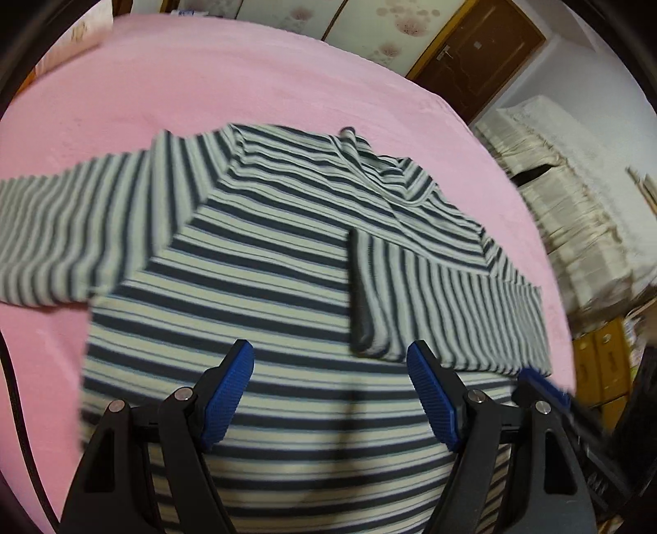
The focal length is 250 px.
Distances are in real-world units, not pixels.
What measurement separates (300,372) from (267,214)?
109 millimetres

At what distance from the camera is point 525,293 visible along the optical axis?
1.051ft

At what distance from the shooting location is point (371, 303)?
17.6 cm

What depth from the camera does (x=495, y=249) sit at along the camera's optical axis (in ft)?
1.024

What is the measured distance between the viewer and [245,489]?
0.302ft

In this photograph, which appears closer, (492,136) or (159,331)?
(159,331)

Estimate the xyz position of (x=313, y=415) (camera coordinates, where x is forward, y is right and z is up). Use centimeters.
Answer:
(12.7, -0.7, -7.7)

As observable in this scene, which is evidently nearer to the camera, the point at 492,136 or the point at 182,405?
the point at 182,405

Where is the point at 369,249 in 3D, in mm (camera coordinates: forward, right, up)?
(199, 34, 23)

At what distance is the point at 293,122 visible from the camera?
26.5 centimetres

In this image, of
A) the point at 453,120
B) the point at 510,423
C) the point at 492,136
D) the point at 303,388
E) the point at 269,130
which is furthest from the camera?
the point at 492,136

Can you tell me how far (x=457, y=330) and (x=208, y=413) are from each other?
21.1 cm

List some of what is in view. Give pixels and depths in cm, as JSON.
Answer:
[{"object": "long-sleeved shirt", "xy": [267, 263], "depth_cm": 15.8}, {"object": "plain pink bedspread", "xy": [205, 82], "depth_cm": 25.2}]

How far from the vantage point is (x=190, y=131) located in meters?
0.195

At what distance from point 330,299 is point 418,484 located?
0.152 meters

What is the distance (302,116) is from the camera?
0.282 meters

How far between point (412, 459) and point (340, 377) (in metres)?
0.083

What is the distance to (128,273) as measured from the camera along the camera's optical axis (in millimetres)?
117
